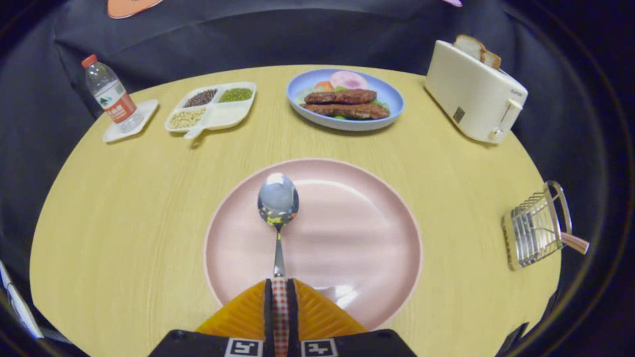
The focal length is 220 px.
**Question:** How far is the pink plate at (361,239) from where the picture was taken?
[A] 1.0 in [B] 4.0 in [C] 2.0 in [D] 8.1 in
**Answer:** [D]

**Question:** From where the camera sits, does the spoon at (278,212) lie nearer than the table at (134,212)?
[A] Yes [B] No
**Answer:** [A]

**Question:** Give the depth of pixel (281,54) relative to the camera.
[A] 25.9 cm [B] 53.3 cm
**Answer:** [B]

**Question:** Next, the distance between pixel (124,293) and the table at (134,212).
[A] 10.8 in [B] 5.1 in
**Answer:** [B]

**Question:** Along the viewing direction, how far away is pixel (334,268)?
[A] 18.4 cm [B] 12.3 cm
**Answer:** [A]

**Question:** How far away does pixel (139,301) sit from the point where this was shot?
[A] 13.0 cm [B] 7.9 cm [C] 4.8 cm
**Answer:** [A]

